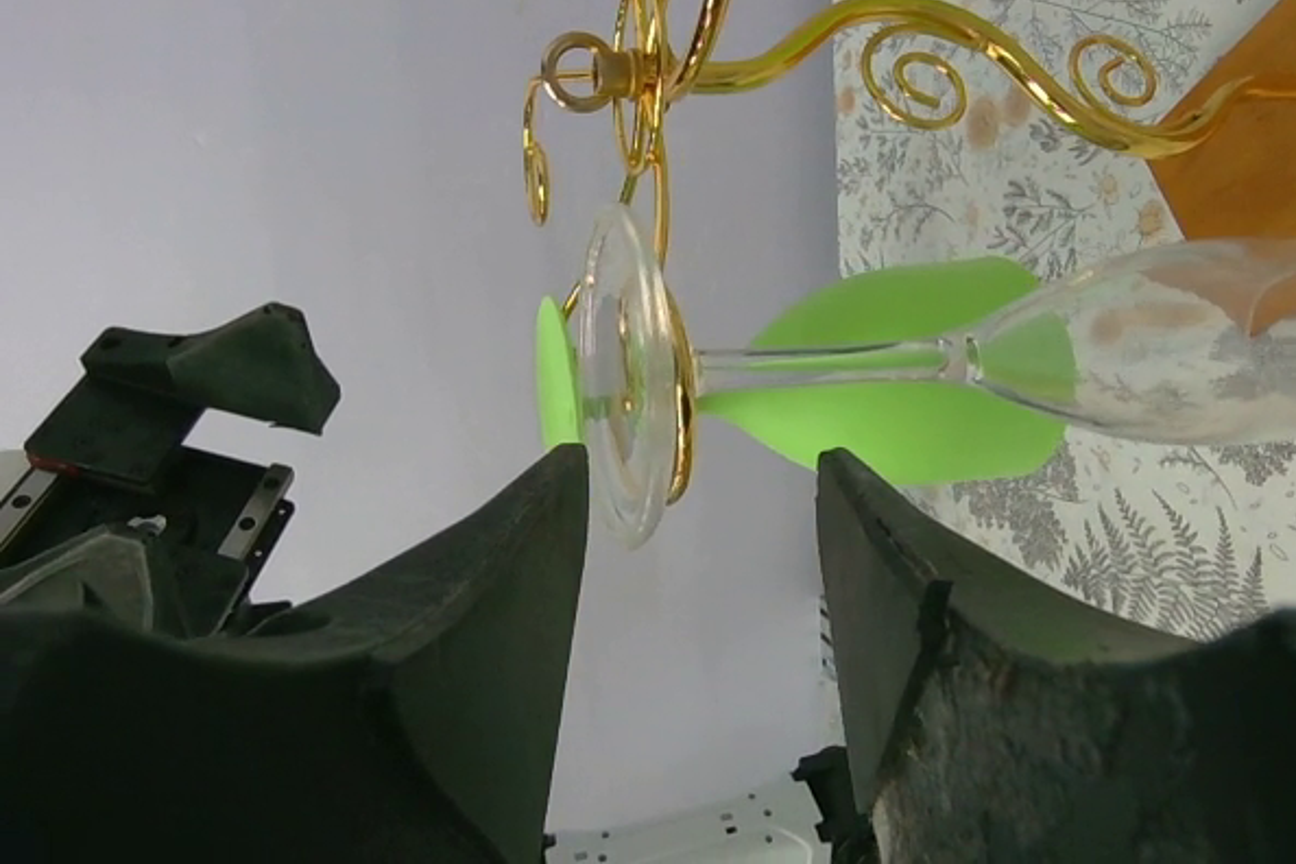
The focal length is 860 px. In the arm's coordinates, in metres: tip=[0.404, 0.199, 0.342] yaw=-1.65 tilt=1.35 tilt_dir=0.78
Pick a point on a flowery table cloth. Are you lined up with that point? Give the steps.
Flowery table cloth: pixel (1194, 537)
Where the gripper would land if lowered straight down: right of the picture
Error right in the picture ≈ -0.206 m
Error up in the picture ≈ -0.139 m
Picture right, in the arm's axes = (cos(yaw), sin(yaw)) = (cos(-1.65), sin(-1.65)) = (-0.079, -0.997)
Picture up, in the arm's axes = (-sin(yaw), cos(yaw)) = (0.997, -0.079)
Move = error right * picture right + error up * picture up = -0.206 * (-0.079, -0.997) + (-0.139) * (0.997, -0.079) = (-0.122, 0.216) m
Target = tip + move = (0.404, 0.199) + (-0.122, 0.216) = (0.282, 0.415) m
Distance to move = sqrt((-0.122)^2 + 0.216^2) = 0.248 m
Lined up (within 0.02 m)? 0.248 >= 0.02, so no
